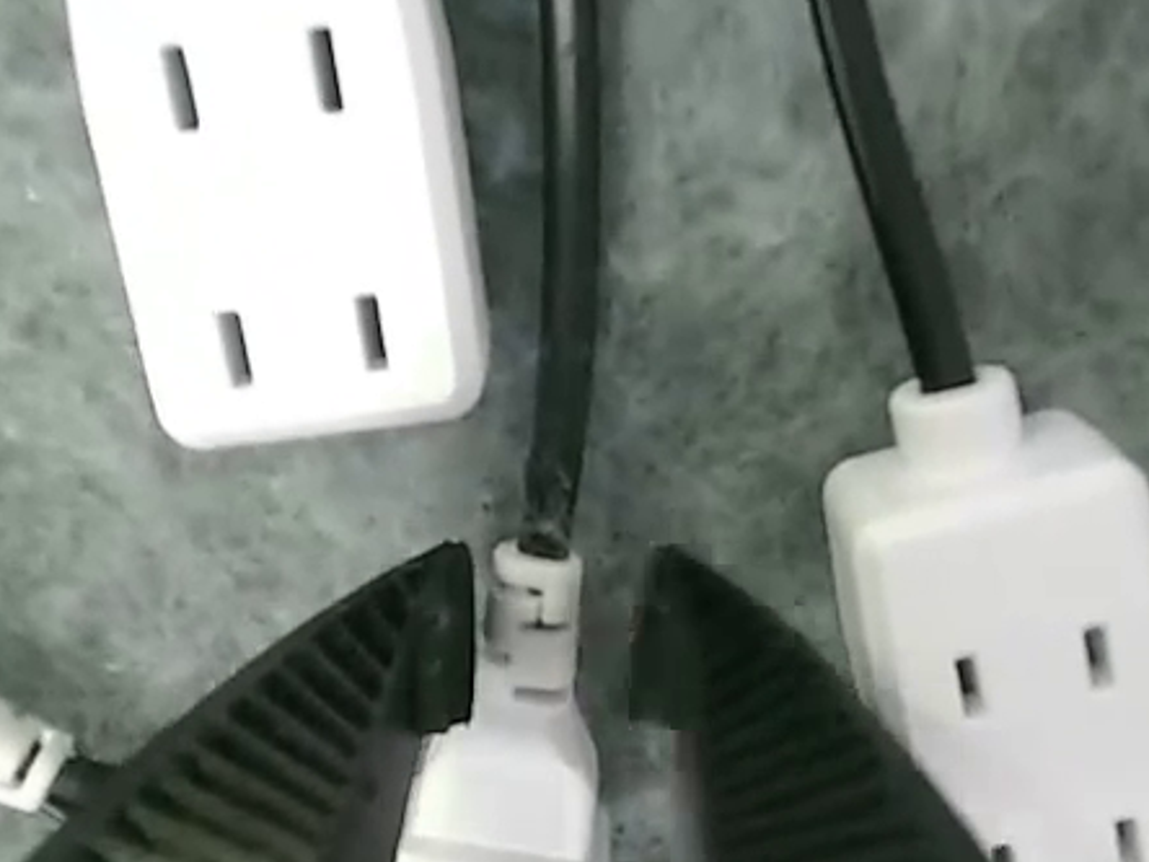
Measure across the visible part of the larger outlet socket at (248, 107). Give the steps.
Real span ≈ 3.3 cm
Opposite edges: (90, 132), (455, 75)
Span in pixels = √((455 − 90)² + (132 − 75)²) = 369 px
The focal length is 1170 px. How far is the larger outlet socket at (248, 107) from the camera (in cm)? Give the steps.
Distance = focal length × real span / span in pixels = 1170 × 3.3 / 369 = 10.5 cm
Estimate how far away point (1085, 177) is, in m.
0.118
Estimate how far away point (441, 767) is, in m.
0.122
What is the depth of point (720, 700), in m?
0.103
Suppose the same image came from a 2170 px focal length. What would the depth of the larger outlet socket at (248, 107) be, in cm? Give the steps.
Distance = focal length × real span / span in pixels = 2170 × 3.3 / 369 = 19.4 cm
